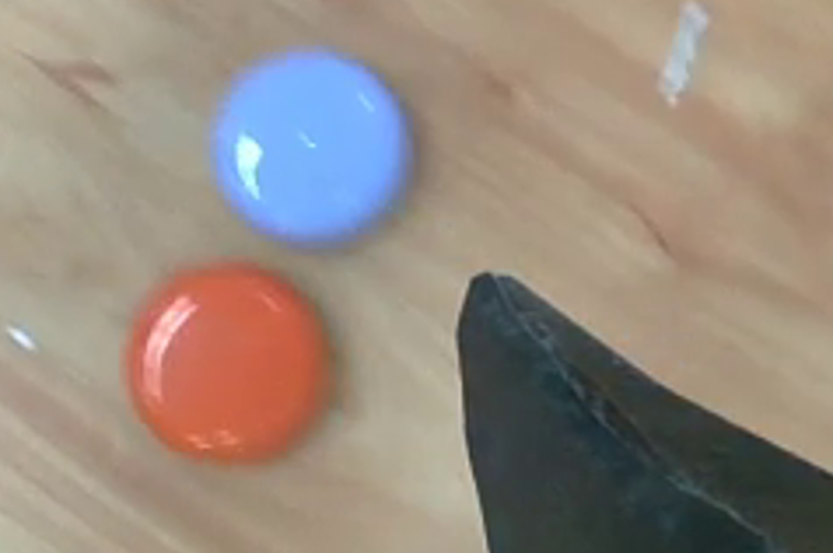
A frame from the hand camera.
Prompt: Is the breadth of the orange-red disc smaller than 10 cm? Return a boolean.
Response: True

